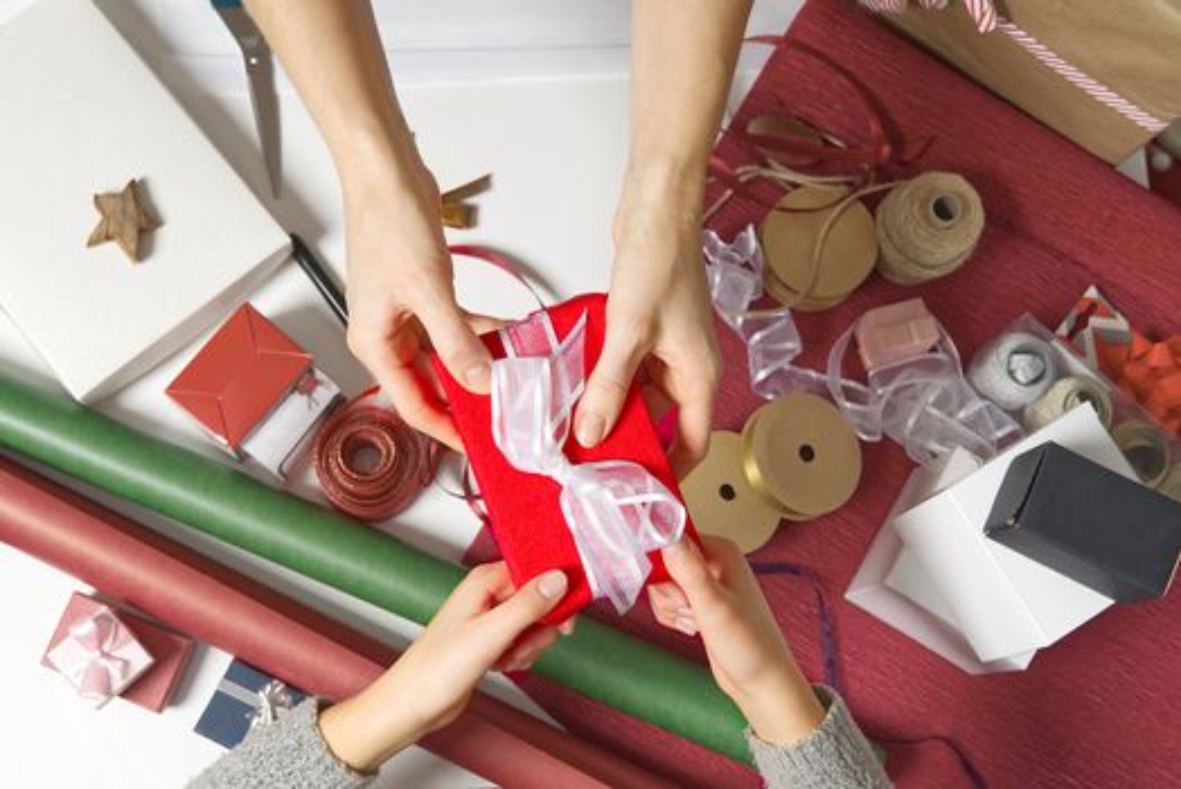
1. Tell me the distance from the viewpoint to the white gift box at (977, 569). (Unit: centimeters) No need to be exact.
106 cm
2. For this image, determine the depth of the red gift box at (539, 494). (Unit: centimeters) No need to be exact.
91 cm
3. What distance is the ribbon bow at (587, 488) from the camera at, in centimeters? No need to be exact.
90 cm
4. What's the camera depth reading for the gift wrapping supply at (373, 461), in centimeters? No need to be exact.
113 cm
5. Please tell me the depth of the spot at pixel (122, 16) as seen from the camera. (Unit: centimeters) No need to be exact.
118 cm
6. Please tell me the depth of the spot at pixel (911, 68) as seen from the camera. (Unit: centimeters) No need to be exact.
122 cm
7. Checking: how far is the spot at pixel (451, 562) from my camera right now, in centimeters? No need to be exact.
113 cm
